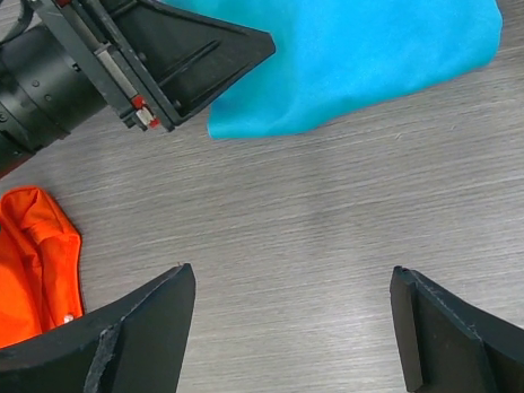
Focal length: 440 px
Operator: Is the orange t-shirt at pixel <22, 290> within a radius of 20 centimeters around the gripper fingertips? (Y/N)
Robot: N
